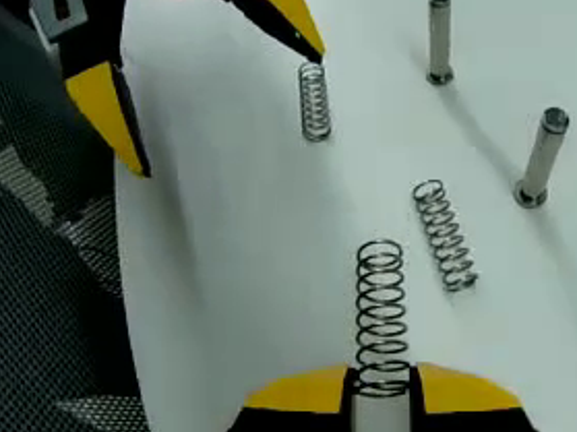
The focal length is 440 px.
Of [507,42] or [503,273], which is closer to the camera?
[503,273]

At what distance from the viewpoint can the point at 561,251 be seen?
0.558 feet

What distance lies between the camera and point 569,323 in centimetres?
15.5

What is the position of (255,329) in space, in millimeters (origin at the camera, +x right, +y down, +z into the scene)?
(-16, 52, 197)

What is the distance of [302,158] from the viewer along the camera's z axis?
0.234m

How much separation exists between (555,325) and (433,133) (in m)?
0.117

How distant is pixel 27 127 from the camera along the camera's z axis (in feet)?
0.868

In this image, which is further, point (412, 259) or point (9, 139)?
point (9, 139)

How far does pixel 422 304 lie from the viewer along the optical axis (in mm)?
180

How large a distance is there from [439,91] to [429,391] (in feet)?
0.603

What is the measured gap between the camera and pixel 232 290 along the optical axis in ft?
0.685

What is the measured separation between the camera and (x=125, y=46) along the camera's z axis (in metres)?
0.342

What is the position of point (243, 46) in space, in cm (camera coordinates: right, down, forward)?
(-3.6, -11.9, 29.5)

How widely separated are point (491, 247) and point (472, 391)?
0.112m

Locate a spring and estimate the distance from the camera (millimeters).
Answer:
[377, 313], 184 millimeters

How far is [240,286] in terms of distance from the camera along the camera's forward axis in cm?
20.9

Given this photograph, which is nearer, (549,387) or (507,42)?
(549,387)

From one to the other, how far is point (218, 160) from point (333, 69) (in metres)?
0.091
